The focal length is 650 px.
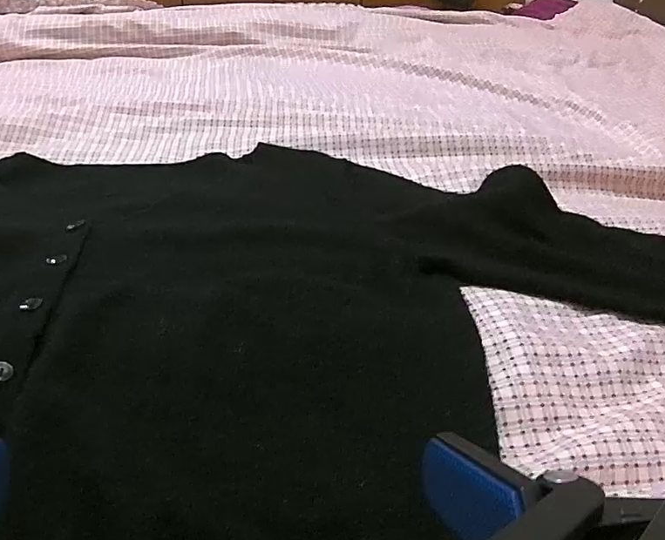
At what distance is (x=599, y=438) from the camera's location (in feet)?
0.831

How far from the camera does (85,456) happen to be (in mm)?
223

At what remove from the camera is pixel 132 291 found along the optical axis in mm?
330

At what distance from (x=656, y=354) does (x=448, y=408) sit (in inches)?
5.29

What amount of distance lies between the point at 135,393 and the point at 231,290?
0.096m

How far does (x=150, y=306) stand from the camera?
319 mm

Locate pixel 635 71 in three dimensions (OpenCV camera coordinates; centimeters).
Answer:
(59.0, -37.2, 110.2)

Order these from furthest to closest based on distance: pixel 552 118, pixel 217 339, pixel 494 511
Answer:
pixel 552 118 → pixel 217 339 → pixel 494 511

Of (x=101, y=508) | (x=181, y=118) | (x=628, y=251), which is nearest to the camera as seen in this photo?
(x=101, y=508)

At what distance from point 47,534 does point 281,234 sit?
0.841 feet

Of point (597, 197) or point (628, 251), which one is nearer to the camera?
point (628, 251)

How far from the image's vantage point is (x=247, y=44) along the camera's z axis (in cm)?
108.2

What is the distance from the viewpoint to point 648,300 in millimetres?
359

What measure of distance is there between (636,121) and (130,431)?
75.2 centimetres

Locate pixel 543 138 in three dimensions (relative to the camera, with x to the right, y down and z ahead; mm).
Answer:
(200, -121, 578)

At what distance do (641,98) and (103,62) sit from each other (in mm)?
853

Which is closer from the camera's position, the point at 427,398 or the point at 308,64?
the point at 427,398

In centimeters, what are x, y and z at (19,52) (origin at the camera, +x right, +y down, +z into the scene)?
(-53.9, -39.4, 100.4)

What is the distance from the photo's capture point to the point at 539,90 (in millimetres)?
838

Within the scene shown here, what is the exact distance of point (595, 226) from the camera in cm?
43.7

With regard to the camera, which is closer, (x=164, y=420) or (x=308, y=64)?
(x=164, y=420)

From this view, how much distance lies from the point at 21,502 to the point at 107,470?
35 millimetres

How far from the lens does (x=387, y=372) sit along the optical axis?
29.1 centimetres
